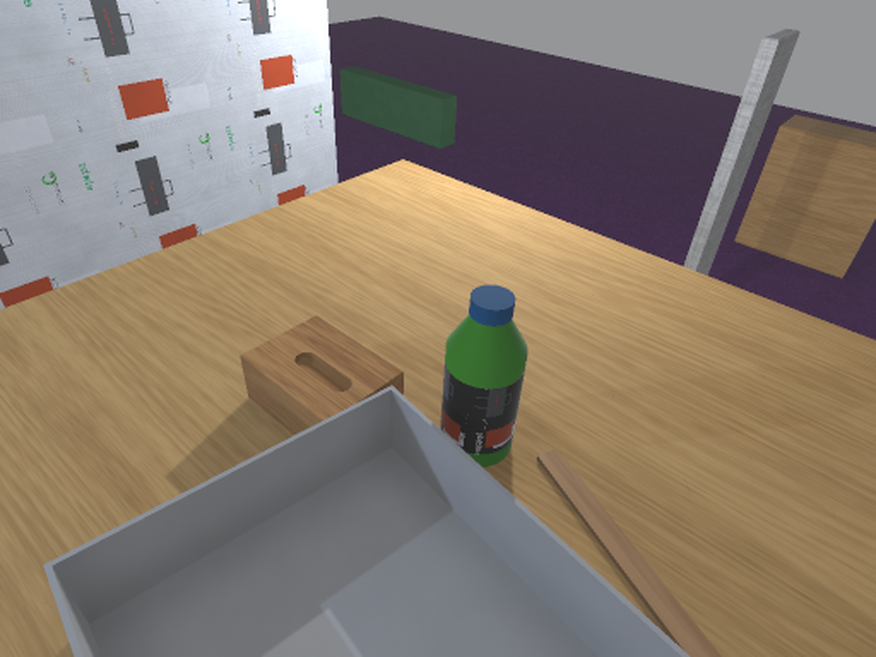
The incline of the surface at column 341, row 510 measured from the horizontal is 0°.
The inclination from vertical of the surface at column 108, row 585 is 0°.
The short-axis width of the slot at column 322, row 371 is 2 centimeters.
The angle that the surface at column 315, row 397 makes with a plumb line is 90°.
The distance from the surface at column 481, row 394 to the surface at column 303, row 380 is 14 centimeters.
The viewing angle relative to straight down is 53°.
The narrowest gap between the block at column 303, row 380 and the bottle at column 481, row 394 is 4 centimeters.
